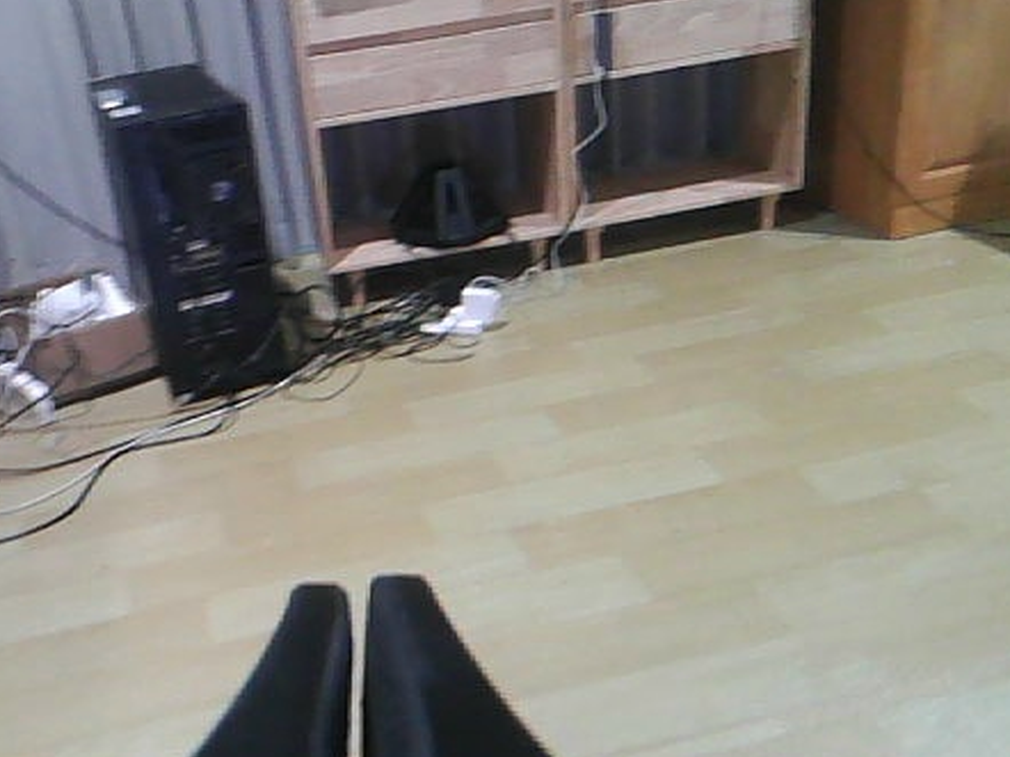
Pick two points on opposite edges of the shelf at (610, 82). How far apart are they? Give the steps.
Physical size ≈ 119.1 cm
Edge pixels: (302, 82), (805, 82)
Size in the image = 805 − 302 = 503 px
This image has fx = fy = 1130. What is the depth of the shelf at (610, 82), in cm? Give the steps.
Distance = focal length × physical size ÷ size in the image = 1130 × 119.1 ÷ 503 = 267.6 cm
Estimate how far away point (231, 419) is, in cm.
224.9
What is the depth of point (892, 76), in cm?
253.3
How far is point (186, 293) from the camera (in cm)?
223.0
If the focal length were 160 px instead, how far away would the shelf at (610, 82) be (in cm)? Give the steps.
Distance = focal length × physical size ÷ size in the image = 160 × 119.1 ÷ 503 = 37.9 cm
